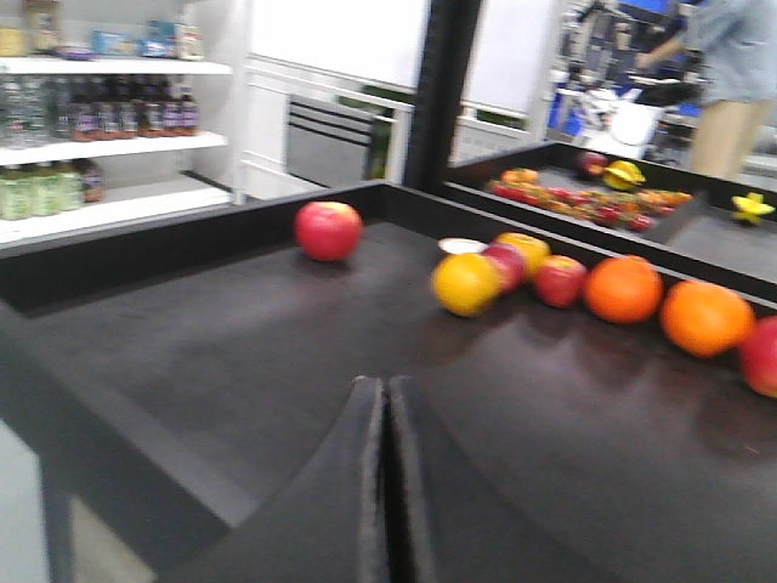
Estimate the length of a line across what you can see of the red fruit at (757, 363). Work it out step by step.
Real size: about 8.5 cm
Opposite edges: (757, 321), (757, 392)
Size in the image = 392 - 321 = 71 px
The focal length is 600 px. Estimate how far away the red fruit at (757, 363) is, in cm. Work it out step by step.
Depth = focal length * real size / size in the image = 600 * 8.5 / 71 = 71.8 cm
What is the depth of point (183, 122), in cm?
266.8
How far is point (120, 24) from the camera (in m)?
2.66
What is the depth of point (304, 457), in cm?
51.4
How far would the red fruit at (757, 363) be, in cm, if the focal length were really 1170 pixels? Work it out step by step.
Depth = focal length * real size / size in the image = 1170 * 8.5 / 71 = 140.1 cm
